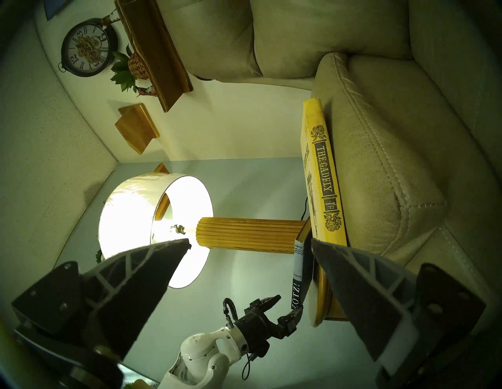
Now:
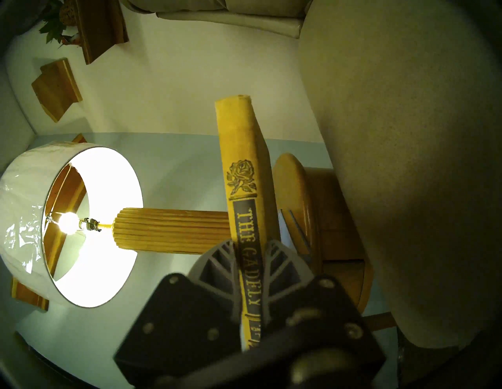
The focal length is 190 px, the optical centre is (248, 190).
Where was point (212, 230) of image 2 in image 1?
[264, 233]
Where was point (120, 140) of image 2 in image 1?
[192, 166]
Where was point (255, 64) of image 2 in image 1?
[296, 96]
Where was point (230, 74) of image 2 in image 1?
[276, 107]
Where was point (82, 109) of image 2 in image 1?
[160, 143]
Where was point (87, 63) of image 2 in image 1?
[165, 111]
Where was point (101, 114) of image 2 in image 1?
[176, 147]
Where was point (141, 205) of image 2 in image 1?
[212, 215]
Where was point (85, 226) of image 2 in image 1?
[174, 230]
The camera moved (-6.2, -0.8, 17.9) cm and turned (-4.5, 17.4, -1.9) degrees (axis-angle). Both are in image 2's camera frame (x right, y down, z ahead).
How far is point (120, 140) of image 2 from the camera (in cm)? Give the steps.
Match in image 1: (192, 166)
Lens distortion: too large to triangulate
Depth ≈ 121.4 cm
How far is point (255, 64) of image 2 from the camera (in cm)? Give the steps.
Match in image 1: (296, 96)
Lens distortion: too large to triangulate
Depth ≈ 89.3 cm
